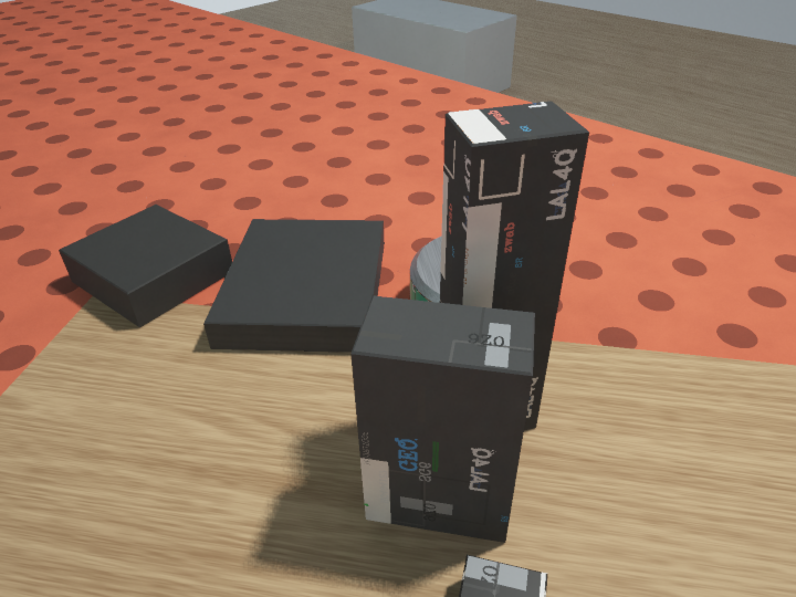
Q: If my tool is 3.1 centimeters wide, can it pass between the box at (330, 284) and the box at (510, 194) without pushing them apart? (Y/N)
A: Y
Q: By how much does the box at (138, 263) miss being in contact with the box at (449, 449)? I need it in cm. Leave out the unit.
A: 17.8
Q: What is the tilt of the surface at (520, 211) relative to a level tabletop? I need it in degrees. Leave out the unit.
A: 90
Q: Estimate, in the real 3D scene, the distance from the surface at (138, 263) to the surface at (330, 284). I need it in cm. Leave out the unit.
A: 12.0
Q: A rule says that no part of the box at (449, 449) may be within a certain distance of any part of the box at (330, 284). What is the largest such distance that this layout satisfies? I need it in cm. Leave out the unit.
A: 7.4
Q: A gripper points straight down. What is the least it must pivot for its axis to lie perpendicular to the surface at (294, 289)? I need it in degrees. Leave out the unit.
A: 0
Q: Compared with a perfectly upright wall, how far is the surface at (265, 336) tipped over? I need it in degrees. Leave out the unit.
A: 0
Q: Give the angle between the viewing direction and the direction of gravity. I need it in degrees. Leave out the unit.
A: 52
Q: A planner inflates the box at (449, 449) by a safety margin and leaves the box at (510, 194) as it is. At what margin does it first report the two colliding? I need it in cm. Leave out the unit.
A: 1.4
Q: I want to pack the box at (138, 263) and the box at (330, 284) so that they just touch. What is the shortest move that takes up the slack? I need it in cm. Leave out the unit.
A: 0.7
